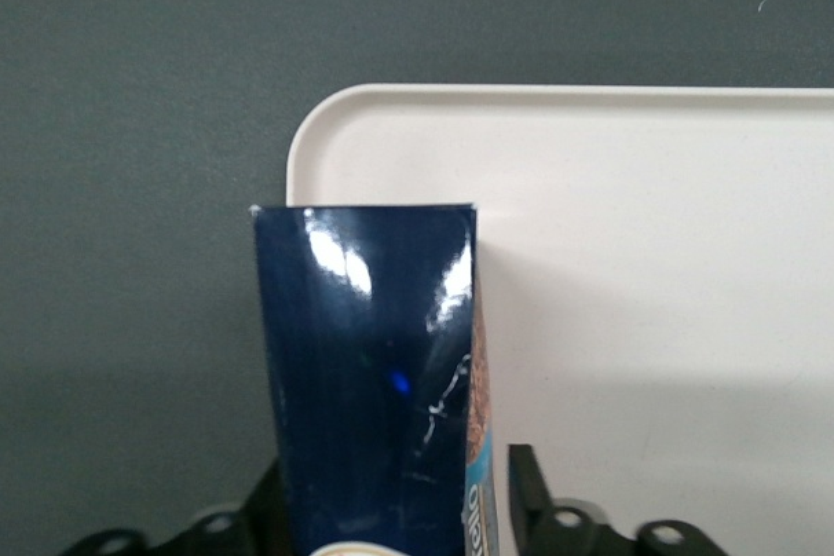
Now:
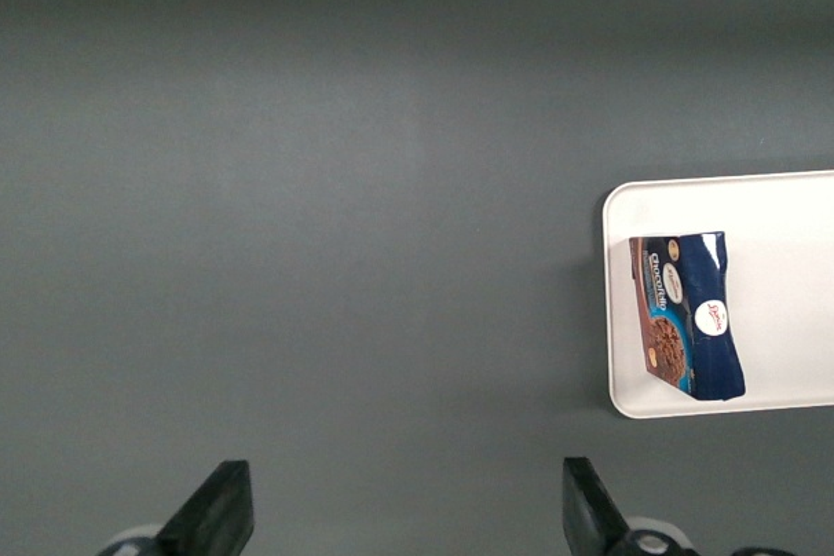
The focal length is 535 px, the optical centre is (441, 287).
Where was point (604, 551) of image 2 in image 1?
on the gripper
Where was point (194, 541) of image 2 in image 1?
on the gripper
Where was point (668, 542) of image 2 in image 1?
on the gripper
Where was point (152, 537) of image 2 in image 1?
on the gripper
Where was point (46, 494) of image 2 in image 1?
out of view
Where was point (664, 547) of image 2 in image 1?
on the gripper
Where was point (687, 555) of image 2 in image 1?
on the gripper
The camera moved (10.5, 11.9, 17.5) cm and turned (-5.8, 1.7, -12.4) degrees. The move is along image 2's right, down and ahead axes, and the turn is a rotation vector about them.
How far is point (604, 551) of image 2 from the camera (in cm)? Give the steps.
Same point in image 1: it moves with the camera, so can't triangulate
Estimated depth ≈ 10.7 cm
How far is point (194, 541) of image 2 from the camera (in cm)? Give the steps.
Same point in image 1: it moves with the camera, so can't triangulate
Estimated depth ≈ 11.7 cm
